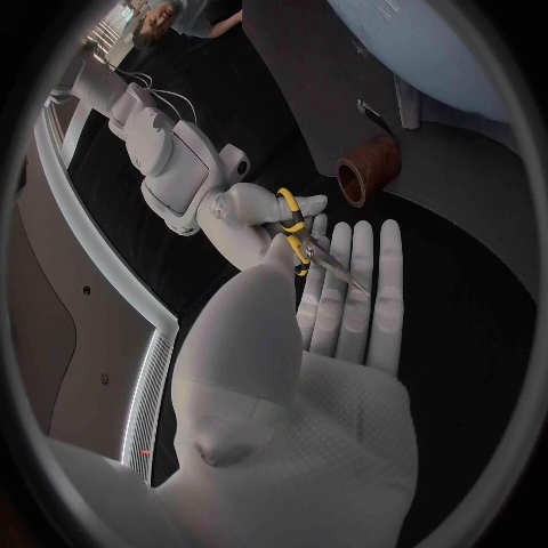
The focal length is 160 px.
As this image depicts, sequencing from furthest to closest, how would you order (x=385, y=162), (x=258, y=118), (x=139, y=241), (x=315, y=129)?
(x=139, y=241), (x=258, y=118), (x=315, y=129), (x=385, y=162)

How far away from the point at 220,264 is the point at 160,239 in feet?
1.850

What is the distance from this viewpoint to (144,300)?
1.168 meters

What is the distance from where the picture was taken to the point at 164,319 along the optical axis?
1.318 metres

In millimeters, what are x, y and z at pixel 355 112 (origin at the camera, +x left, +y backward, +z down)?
(-176, -240, -283)

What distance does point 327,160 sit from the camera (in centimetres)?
50.7

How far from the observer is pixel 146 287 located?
1.237 metres

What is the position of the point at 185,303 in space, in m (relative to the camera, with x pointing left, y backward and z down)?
(0.931, -1.443, 0.241)

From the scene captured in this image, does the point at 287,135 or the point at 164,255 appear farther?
the point at 164,255

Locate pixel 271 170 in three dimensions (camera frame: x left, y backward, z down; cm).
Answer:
(2.5, -93.2, -54.6)

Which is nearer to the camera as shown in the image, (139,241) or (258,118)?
(258,118)

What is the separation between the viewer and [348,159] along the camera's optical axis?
0.220 m

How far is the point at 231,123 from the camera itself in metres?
0.730

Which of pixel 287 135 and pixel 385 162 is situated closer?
pixel 385 162

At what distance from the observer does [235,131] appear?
2.509 feet

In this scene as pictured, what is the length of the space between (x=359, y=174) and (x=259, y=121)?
2.761ft

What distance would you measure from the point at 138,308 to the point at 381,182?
1728 millimetres

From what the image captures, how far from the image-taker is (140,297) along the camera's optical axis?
3.741 ft

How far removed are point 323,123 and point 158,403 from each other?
1671 millimetres

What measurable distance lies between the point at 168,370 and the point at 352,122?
5.553 feet

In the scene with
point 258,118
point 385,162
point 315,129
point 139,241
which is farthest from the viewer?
point 139,241

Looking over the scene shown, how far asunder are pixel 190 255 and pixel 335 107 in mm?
1298

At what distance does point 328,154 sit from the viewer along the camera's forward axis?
47.8cm
